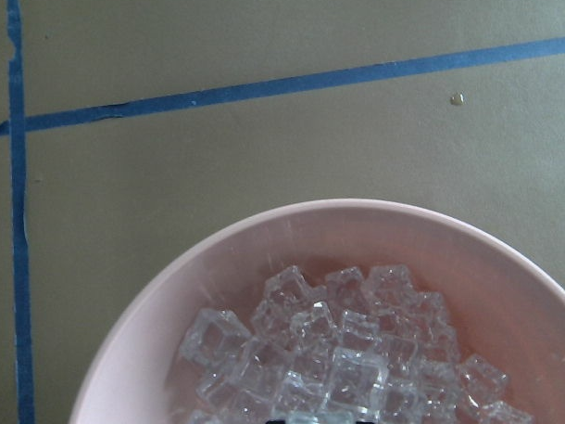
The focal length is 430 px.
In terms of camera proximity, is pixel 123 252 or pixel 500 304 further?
pixel 123 252

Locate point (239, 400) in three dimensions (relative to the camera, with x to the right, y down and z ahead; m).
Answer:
(-0.020, 0.089, 0.202)

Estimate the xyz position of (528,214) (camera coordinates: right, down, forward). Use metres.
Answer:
(0.146, 0.002, 0.254)

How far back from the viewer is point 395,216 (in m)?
0.16

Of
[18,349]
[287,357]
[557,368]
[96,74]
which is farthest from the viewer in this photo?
[96,74]

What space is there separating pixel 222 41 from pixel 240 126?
2.33 inches

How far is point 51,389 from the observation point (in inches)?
9.82

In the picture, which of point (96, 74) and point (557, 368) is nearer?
point (557, 368)

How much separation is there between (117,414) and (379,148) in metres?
0.20

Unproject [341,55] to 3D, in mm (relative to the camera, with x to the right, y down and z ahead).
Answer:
(38, -100, 274)

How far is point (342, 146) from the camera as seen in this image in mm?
265

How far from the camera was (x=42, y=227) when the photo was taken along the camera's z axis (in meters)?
0.27

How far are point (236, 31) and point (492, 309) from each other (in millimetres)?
222

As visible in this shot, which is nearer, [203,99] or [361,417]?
[361,417]

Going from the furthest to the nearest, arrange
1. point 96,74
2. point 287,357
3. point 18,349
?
point 96,74 > point 18,349 > point 287,357

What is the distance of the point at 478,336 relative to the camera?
0.20m

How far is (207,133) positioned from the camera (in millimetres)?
270

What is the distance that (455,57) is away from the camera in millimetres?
271

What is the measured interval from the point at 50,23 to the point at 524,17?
1.019 feet

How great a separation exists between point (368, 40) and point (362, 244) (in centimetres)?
15.1

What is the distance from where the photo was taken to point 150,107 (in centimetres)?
27.4

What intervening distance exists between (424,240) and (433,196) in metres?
0.09

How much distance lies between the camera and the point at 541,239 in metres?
0.25
